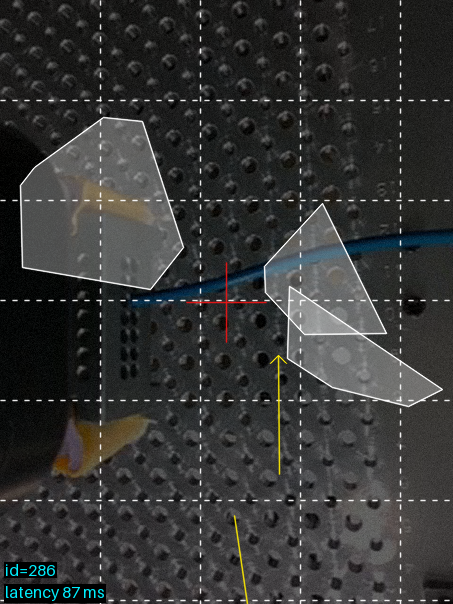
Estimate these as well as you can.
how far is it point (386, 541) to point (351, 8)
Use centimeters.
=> approximately 25.8 cm
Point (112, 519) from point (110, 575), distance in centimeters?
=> approximately 3.0 cm
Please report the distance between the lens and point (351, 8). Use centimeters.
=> approximately 28.2 cm
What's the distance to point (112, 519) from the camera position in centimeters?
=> approximately 31.1 cm
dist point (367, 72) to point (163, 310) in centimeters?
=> approximately 15.7 cm
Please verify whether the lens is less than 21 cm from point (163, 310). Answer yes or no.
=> no
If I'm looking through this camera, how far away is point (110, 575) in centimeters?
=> approximately 31.1 cm
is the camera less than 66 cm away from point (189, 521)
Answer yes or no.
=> yes
